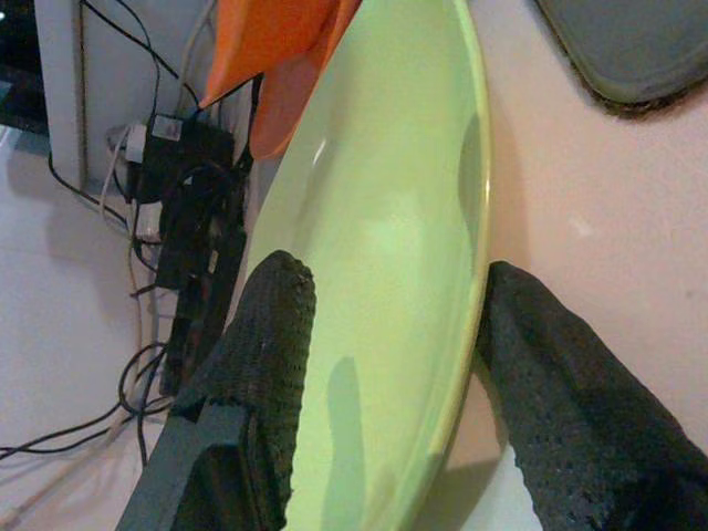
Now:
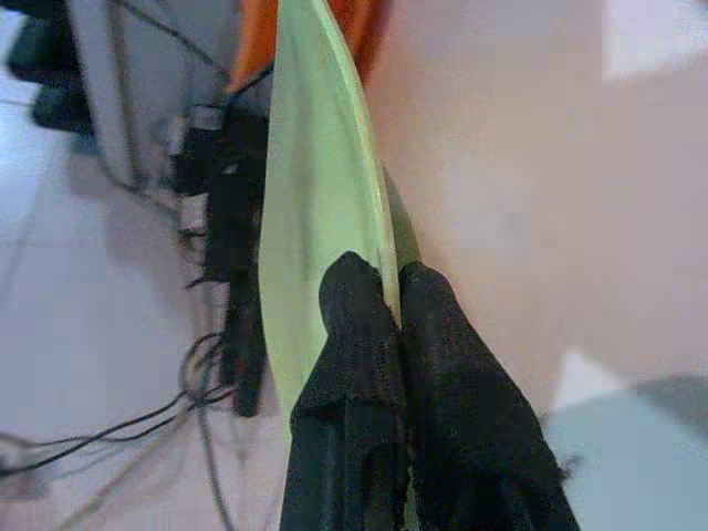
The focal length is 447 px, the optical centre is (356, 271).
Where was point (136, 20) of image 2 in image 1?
[104, 26]
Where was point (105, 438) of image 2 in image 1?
[32, 449]
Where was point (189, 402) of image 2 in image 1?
[127, 413]
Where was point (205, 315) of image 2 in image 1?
[150, 325]
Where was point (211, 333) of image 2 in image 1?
[156, 343]
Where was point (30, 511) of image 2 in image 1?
out of view
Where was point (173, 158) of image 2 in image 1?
[128, 165]
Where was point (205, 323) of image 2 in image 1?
[149, 333]
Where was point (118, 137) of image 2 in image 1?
[71, 139]
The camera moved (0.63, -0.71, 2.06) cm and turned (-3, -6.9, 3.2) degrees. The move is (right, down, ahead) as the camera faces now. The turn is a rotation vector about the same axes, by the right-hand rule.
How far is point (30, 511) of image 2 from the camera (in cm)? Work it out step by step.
In image 1: out of view, so can't triangulate
Depth by eye ≈ 49.7 cm
